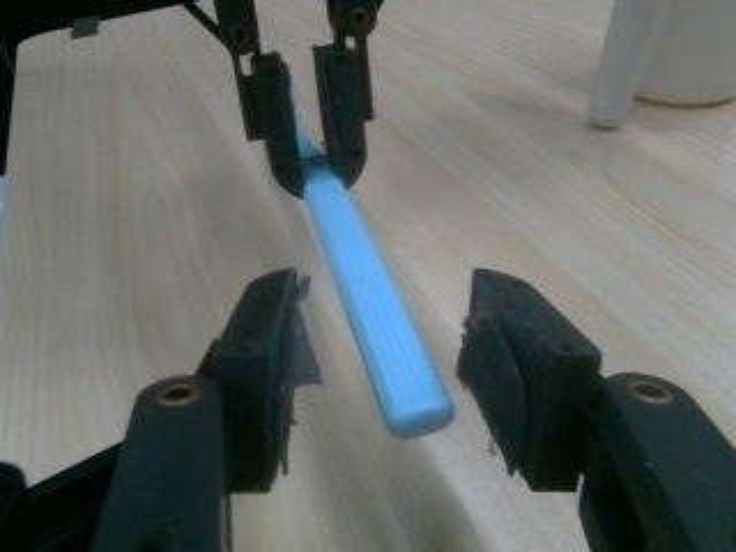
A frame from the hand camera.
Length of the straight line joining the blue handle at pixel (376, 311) and the spot at (19, 336)? Measure in cm. Leave out the unit.
=> 13.1
Find the distance between the blue handle at pixel (376, 311) and the camera. Measure in cm. Leave out the unit.
=> 10.8
How much farther off is the spot at (339, 139) than the spot at (385, 327)? Measure in cm. Leave out the unit.
=> 4.0
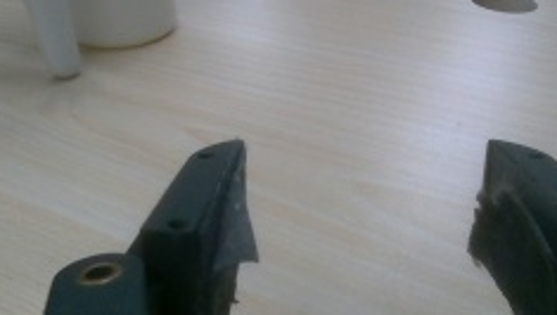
Length of the straight line joining the spot at (93, 245) and the spot at (461, 245)? Measure in cm. Leave out the unit.
=> 12.9
Find the distance between the spot at (195, 211) and the camera. Measure in cm. Leave out the unit.
=> 7.5
How much farther off is the spot at (375, 140) than the spot at (93, 245)? Measure in cm. Leave out the unit.
=> 4.8
